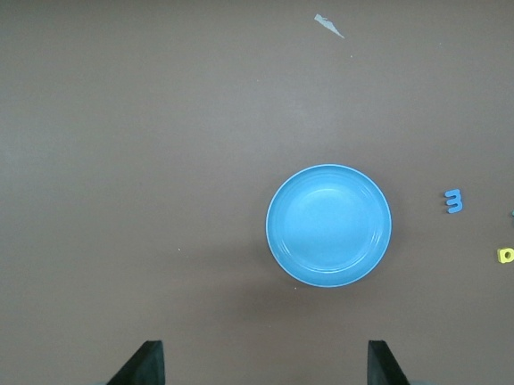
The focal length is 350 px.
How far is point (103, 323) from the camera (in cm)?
59.3
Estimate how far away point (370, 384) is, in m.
0.146
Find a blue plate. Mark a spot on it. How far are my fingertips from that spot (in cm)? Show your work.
Where the fingertips would meet: pixel (266, 348), depth ~ 16.4 cm
Blue plate: pixel (327, 220), depth ~ 56.3 cm
Ahead = object depth - fingertip depth = 56.3 - 16.4 = 39.9 cm
Right of the fingertips ~ 7.5 cm
Down from the fingertips ~ -5.8 cm
Straight-line distance = sqrt(ahead**2 + right**2 + down**2) = sqrt(39.9**2 + 7.5**2 + (-5.8)**2) = 41.0 cm
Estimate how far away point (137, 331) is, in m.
0.595
